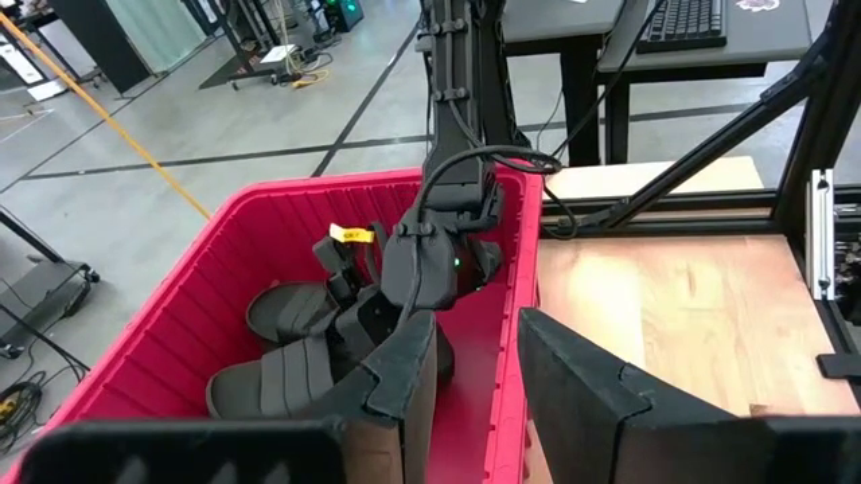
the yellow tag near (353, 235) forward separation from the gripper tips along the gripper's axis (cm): 33.0
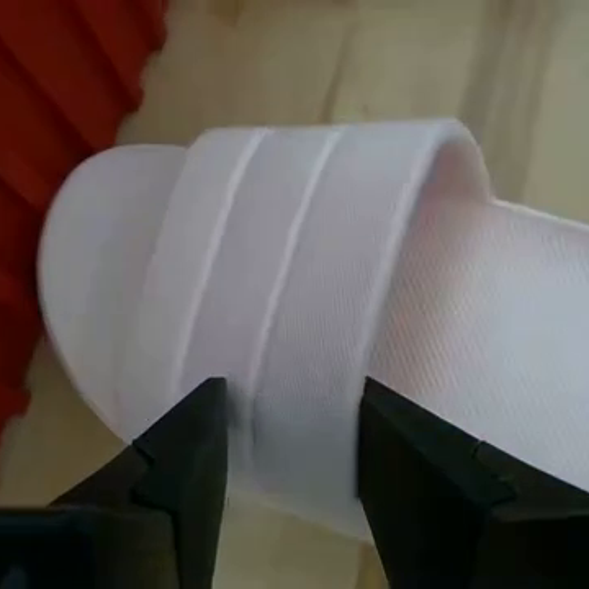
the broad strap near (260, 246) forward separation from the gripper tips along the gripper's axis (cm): 1.1
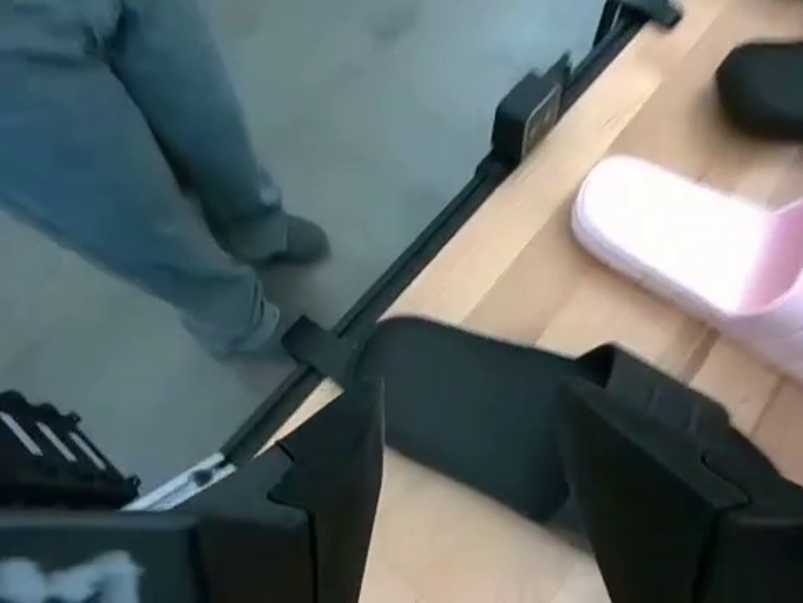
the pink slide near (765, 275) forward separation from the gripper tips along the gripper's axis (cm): 22.2
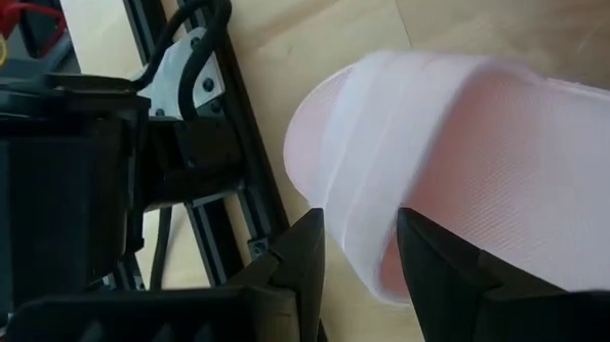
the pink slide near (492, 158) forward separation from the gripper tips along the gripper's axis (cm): 3.7
